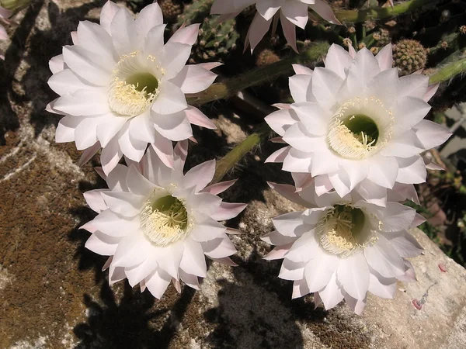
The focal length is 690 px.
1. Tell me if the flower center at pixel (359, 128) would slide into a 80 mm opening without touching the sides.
Yes
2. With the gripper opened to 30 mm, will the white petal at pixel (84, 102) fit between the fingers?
Yes
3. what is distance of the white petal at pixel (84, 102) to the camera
381 mm
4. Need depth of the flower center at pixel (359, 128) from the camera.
398 mm
